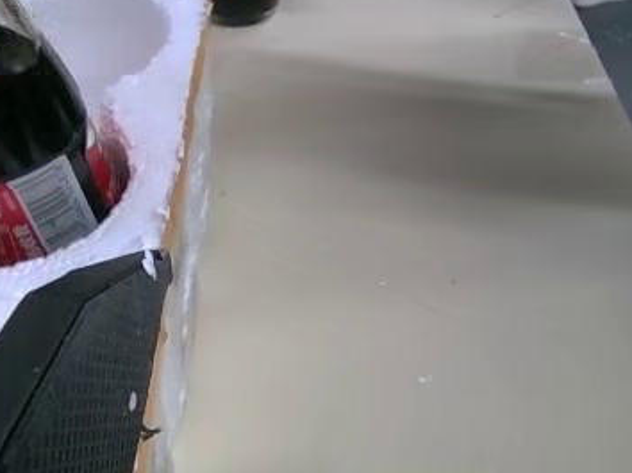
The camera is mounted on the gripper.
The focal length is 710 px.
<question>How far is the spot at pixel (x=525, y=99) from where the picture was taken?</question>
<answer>40.3 cm</answer>
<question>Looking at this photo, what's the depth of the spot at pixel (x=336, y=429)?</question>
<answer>26.0 cm</answer>
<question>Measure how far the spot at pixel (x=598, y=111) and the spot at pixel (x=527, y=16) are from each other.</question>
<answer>10.5 cm</answer>
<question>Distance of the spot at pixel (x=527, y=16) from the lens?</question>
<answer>46.8 cm</answer>
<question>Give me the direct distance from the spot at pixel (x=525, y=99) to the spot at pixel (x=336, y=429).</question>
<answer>23.8 cm</answer>
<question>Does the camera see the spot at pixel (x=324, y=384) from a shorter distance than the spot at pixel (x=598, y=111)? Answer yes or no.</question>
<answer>yes</answer>
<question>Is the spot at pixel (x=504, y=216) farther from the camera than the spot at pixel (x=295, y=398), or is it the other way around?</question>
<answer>the spot at pixel (x=504, y=216)</answer>
